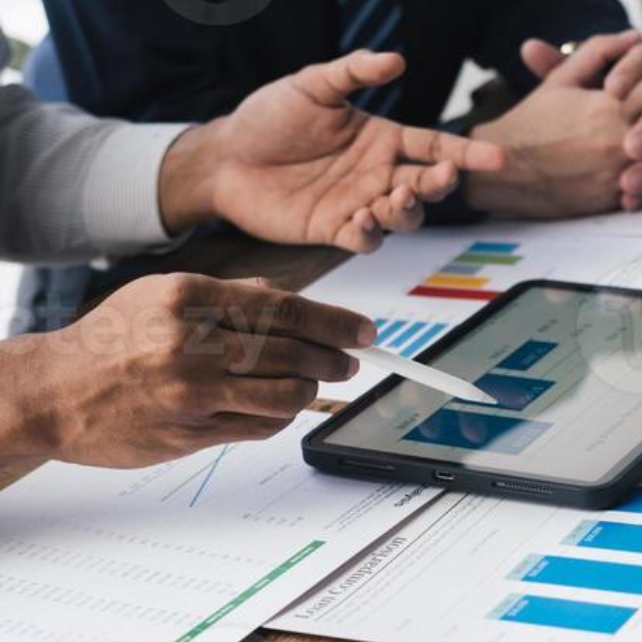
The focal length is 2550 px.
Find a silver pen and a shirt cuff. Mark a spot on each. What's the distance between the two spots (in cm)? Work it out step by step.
Silver pen: pixel (422, 376), depth ≈ 113.6 cm
Shirt cuff: pixel (129, 189), depth ≈ 141.2 cm
Offset in the image plane ≈ 19.8 cm
Depth offset = 141.2 - 113.6 = 27.6 cm
Straight-line distance = sqrt(offset in the image plane^2 + depth offset^2) = sqrt(19.8^2 + 27.6^2) = 34.0 cm
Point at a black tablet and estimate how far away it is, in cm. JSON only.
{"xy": [559, 393], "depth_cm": 114.7}
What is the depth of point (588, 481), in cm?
107.6
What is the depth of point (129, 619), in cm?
104.5
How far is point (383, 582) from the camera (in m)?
1.049
